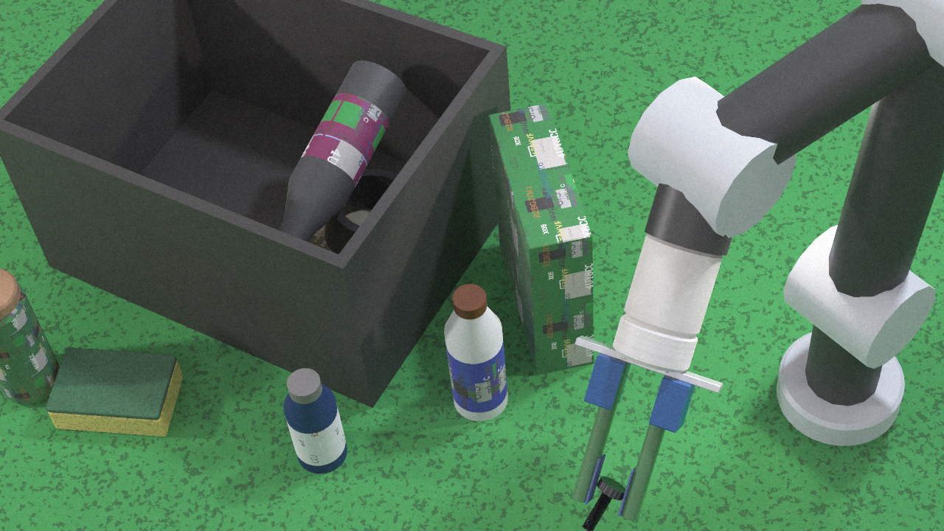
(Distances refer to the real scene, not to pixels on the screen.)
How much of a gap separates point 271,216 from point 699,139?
631 mm

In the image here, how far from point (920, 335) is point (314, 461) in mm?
600

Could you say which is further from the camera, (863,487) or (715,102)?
(863,487)

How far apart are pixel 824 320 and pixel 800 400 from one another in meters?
0.128

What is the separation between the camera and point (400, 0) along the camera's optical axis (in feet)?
6.211

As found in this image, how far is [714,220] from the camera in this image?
1195 millimetres

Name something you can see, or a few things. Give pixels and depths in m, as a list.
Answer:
- bolt (608, 493): 1.271 m
- sponge (115, 391): 1.524 m

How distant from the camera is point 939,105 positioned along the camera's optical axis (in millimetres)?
1179

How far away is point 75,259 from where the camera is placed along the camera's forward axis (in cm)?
162.8

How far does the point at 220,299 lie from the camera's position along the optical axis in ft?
5.015

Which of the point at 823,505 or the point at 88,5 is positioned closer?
the point at 823,505

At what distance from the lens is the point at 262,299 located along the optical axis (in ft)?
4.863

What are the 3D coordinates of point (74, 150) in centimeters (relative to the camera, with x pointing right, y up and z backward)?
(-36.9, 10.7, -147.2)

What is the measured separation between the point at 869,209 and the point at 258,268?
543 mm

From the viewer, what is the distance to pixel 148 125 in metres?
1.726

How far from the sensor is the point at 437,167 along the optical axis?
4.830ft

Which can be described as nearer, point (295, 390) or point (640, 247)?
point (295, 390)

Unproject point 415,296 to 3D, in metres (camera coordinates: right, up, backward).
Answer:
(-0.055, -0.030, -1.534)
